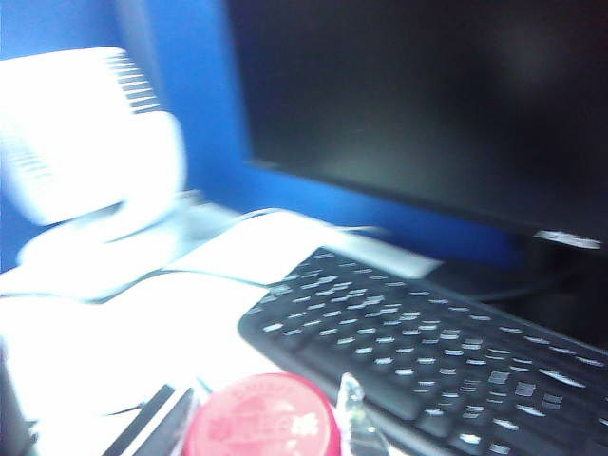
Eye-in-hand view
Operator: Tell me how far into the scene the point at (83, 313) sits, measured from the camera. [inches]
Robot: I'd estimate 21.9 inches.
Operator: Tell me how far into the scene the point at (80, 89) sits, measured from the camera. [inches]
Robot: I'd estimate 19.3 inches.
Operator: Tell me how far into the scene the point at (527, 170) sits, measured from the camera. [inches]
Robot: I'd estimate 11.5 inches.
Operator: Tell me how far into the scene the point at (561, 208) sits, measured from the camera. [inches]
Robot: I'd estimate 11.4 inches.
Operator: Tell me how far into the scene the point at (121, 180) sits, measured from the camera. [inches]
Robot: I'd estimate 21.1 inches.
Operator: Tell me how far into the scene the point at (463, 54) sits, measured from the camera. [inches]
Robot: I'd estimate 11.1 inches.
